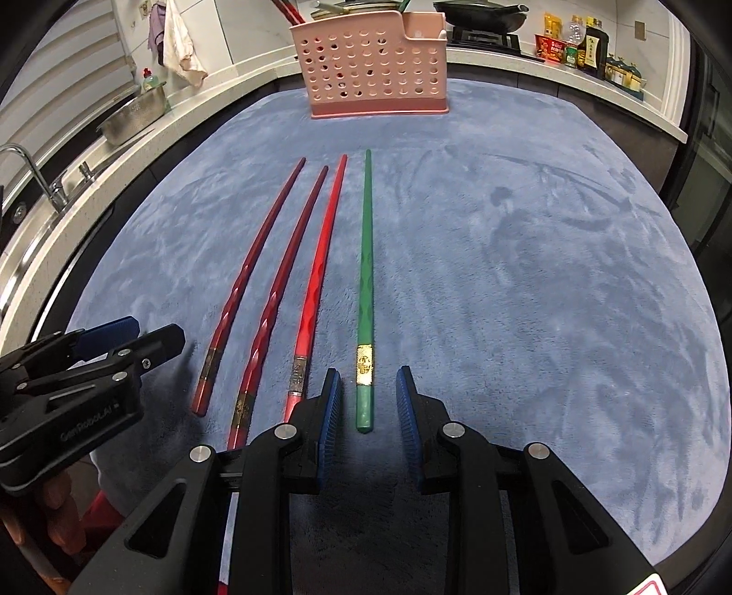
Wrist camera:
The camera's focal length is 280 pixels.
> The point at (495,260) and the point at (580,155): which of them is farther from the lens?
The point at (580,155).
> Which one is deeper in the image, the point at (373,145) or the point at (415,366)?
The point at (373,145).
> Estimate the distance from the camera to the point at (134,390). (Unit: meters) Roughly is fine.
0.09m.
> Find out if the point at (277,148) is farther than 0.5m from the camera
No.
> how far away is the point at (373,312) from the camera in this shot
(Unit: meters) Roughly is fine.
0.15m.
> Estimate, in the real 3D scene, the distance from the point at (373,145) to the point at (415,366). (Unit: meters) Roughly is fine.
0.23m.
